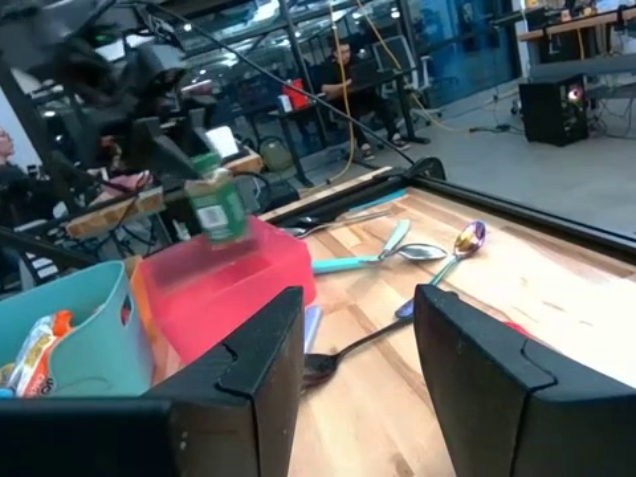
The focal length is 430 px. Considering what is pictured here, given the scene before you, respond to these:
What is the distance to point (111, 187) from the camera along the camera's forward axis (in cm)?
189.3

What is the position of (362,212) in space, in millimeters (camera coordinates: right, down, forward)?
(76, -44, 738)

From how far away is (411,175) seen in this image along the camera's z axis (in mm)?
779

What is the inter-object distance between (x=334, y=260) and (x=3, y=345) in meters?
0.39

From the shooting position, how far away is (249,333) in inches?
3.13

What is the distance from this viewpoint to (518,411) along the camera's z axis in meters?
0.06

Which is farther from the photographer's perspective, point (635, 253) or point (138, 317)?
point (138, 317)

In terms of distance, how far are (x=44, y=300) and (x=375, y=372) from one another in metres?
0.38

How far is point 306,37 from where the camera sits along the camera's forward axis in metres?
4.16

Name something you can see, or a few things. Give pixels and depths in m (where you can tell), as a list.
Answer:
- jar (219, 206): 0.483 m
- pink bin (229, 286)

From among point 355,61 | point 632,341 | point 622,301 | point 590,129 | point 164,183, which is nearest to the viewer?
point 632,341

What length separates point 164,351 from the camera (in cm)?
51.4

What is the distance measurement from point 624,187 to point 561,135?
1.02 meters

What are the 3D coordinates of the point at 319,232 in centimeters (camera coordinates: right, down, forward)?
(0.4, -1.0, 71.9)

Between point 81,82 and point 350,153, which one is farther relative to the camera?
point 350,153

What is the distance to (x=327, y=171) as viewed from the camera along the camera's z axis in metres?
4.63

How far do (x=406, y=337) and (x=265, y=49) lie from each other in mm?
4213

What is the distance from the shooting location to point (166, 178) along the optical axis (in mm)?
668
